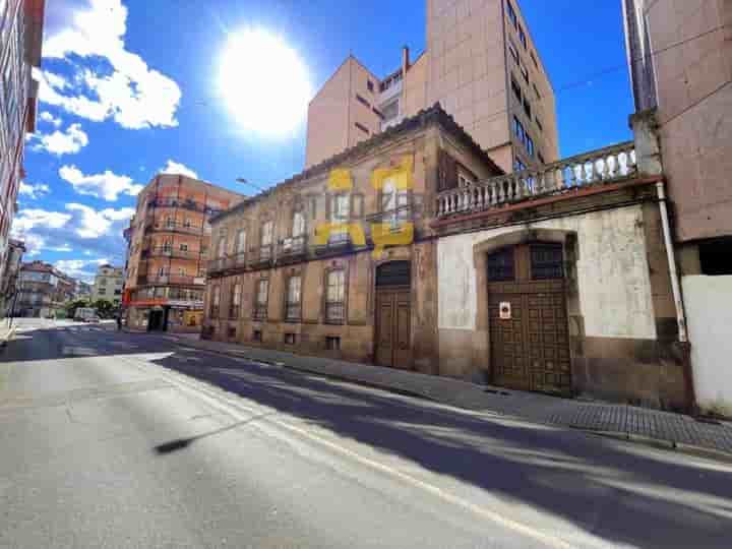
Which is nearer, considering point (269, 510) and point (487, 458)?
point (269, 510)

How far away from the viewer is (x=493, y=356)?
28.8ft

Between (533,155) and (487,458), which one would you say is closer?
(487,458)

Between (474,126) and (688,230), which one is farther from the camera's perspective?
(474,126)

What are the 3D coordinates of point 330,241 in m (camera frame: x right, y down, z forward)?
(-1.58, -1.49, 13.83)

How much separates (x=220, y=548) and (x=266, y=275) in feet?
51.2

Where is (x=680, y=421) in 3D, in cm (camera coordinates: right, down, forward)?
(575, 268, 561)

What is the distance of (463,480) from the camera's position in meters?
3.43

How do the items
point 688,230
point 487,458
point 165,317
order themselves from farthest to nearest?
point 165,317
point 688,230
point 487,458

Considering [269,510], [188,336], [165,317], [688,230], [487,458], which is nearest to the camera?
[269,510]

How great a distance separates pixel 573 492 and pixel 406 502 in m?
1.84

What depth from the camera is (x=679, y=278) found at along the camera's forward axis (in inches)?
250

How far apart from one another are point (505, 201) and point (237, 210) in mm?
16803

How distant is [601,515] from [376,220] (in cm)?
1054

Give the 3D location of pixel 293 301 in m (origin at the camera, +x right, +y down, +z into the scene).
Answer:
(-3.63, 1.34, 15.32)

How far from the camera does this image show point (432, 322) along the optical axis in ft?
32.6

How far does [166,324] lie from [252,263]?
847 inches

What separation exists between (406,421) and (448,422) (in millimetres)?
790

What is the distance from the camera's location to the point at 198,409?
5.62 metres

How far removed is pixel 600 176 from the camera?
7660mm

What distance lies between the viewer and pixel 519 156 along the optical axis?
790 inches

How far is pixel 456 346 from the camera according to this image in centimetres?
934

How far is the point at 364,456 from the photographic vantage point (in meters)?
3.91
